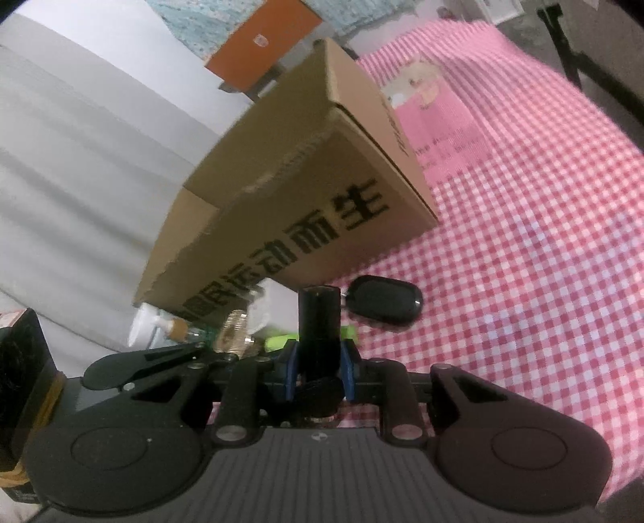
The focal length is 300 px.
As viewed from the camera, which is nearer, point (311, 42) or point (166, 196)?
point (311, 42)

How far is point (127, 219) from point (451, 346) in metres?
1.346

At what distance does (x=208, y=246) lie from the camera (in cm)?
21.2

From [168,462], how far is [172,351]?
0.472ft

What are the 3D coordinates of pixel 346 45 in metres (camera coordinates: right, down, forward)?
(0.108, -0.873, 0.922)

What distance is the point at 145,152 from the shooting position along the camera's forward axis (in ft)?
3.990

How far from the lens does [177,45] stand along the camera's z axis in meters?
1.272

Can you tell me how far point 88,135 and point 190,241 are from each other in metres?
1.220

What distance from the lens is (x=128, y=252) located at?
1.089 m

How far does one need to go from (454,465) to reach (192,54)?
2.055 metres

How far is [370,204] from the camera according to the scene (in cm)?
18.6

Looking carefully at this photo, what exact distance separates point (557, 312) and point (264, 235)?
0.625 feet

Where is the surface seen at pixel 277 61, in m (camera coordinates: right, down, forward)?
(-0.153, -0.782, 0.921)

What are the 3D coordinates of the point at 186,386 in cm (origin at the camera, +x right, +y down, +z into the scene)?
(-3.7, 3.2, 7.3)

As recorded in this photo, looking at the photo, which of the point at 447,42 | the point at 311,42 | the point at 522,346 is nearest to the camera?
the point at 522,346

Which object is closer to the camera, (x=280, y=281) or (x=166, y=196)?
(x=280, y=281)

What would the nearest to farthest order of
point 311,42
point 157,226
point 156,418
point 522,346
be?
point 156,418
point 522,346
point 311,42
point 157,226

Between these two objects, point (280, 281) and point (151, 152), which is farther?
point (151, 152)

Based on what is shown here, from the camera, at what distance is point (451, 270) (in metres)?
0.179

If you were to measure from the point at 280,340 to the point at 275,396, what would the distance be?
0.123 meters

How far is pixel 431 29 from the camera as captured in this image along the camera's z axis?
339 mm

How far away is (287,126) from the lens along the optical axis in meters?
0.338

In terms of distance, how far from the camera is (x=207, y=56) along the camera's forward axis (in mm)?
1392
